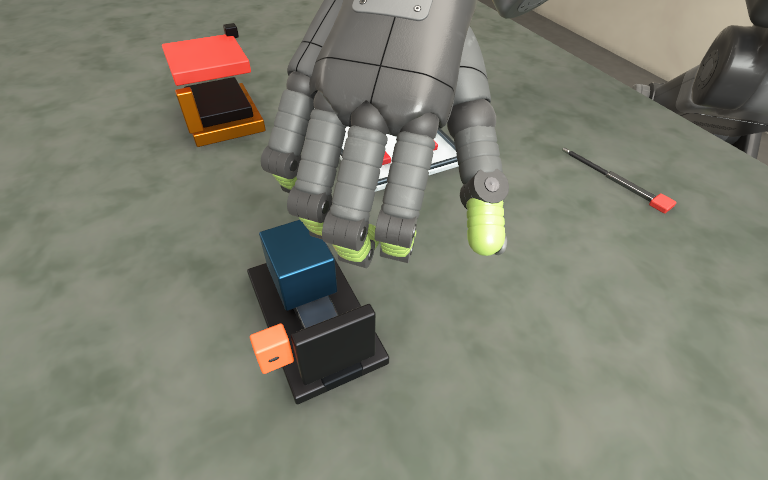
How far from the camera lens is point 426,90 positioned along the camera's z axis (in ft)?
0.592

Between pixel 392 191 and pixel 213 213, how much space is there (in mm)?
351

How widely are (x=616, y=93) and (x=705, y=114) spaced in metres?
0.349

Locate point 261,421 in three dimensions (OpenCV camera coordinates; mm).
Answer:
(-91, 135, 330)

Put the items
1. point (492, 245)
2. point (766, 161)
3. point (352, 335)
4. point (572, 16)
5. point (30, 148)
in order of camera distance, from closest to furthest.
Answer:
point (492, 245) → point (352, 335) → point (30, 148) → point (766, 161) → point (572, 16)

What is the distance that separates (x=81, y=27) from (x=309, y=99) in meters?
0.866

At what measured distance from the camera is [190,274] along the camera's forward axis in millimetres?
424

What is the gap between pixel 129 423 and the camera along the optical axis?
1.073ft

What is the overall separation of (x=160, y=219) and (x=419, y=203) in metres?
0.382

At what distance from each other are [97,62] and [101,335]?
0.552 metres

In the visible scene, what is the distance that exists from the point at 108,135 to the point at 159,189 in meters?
0.148

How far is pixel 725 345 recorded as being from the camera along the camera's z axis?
1.258ft

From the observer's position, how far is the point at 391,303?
0.406 metres

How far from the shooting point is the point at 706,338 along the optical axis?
0.388 metres

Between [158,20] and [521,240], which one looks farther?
[158,20]

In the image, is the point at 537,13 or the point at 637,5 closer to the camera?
the point at 637,5

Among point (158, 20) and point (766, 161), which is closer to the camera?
point (158, 20)

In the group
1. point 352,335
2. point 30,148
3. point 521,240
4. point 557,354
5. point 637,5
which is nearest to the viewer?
point 352,335

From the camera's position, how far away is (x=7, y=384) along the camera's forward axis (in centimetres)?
34.5

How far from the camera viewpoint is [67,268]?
0.426 m

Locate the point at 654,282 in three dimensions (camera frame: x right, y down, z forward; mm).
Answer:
(262, 41, 430)

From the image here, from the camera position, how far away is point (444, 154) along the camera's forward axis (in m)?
0.553

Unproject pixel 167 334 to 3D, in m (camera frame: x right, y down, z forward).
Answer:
(-0.185, 0.081, 0.379)
